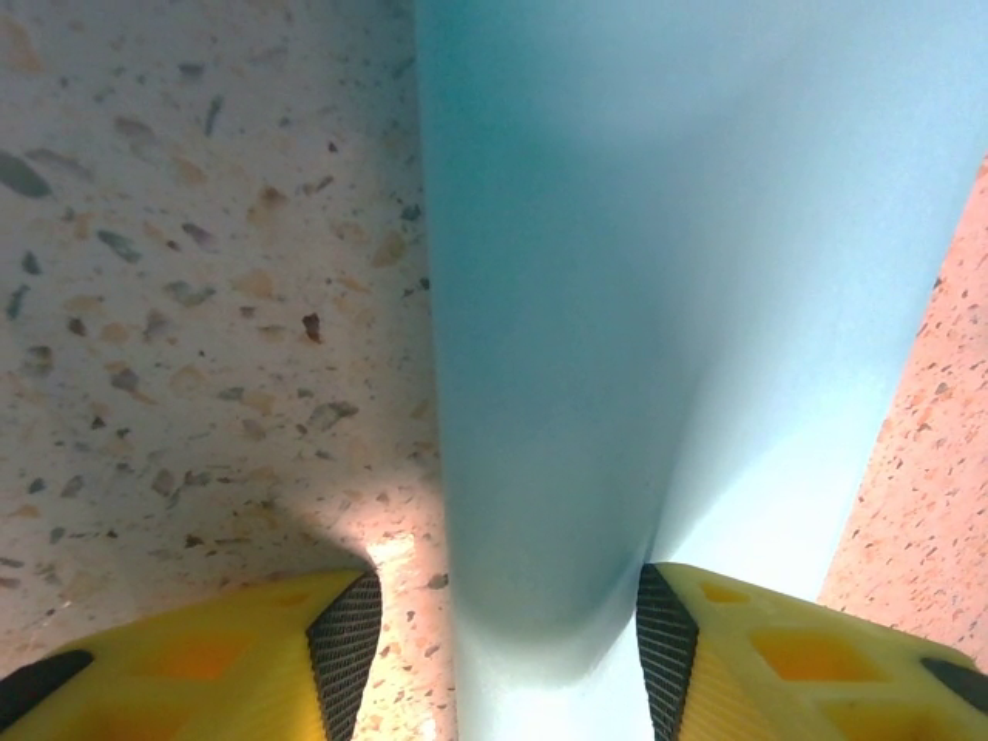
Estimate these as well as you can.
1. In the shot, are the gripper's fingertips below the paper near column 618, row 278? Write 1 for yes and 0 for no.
1
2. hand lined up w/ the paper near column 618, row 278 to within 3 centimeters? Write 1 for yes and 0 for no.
0
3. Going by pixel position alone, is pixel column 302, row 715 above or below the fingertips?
below
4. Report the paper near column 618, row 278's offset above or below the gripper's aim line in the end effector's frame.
4.9 centimeters up
